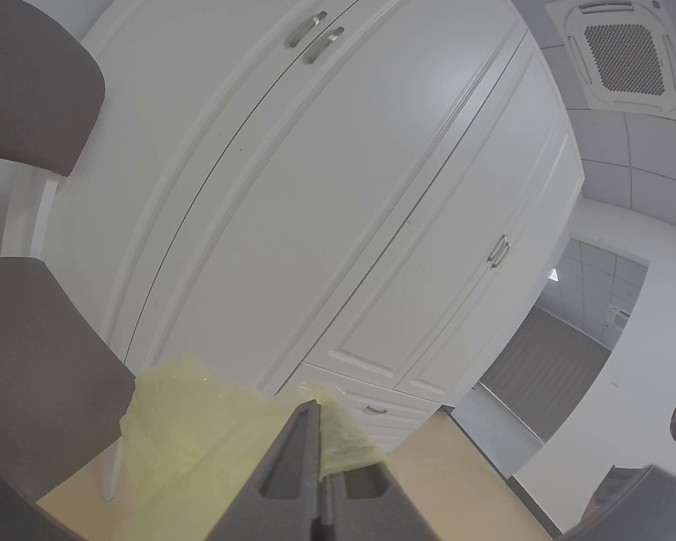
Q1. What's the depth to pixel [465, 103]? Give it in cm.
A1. 50.2 centimeters

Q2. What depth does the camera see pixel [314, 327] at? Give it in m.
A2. 0.573 meters

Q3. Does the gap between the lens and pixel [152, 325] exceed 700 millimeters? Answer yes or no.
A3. no

